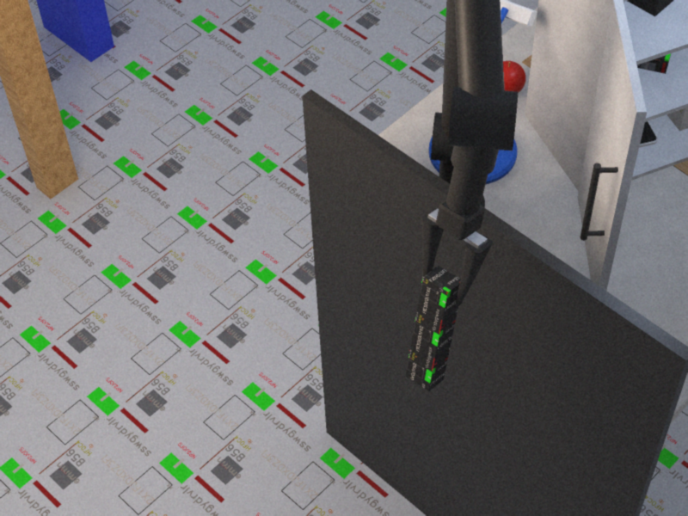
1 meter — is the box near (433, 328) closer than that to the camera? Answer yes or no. no
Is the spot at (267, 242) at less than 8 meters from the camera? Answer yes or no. yes
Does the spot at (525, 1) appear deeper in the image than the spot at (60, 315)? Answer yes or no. yes
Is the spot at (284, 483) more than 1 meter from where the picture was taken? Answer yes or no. yes
